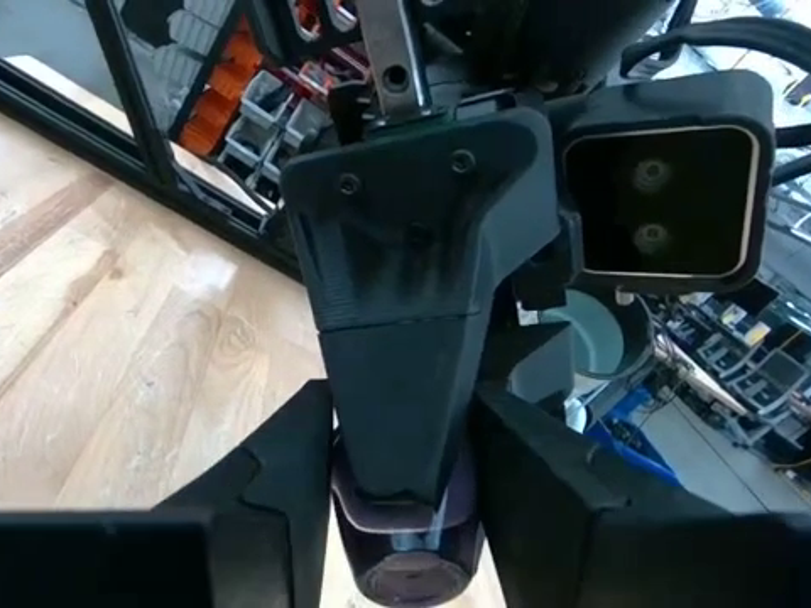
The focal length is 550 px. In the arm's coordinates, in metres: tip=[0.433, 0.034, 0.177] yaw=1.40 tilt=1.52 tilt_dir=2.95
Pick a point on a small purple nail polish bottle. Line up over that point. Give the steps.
Small purple nail polish bottle: pixel (404, 542)
Going straight down, the gripper lands at: (395, 400)
Gap right in the image ≈ 0.003 m
Gap up in the image ≈ -0.031 m
Image right, in the arm's axes = (cos(yaw), sin(yaw)) = (cos(1.40), sin(1.40)) = (0.170, 0.985)
Image up, in the arm's axes = (-sin(yaw), cos(yaw)) = (-0.985, 0.170)
Move = gap right × image right + gap up × image up = 0.003 × (0.170, 0.985) + (-0.031) × (-0.985, 0.170) = (0.031, -0.002) m
Goal = tip + move = (0.433, 0.034) + (0.031, -0.002) = (0.464, 0.032) m
Length of the move = √(0.031² + (-0.002)²) = 0.031 m
Lined up already (within 0.02 m)? 0.031 ≥ 0.02, so no
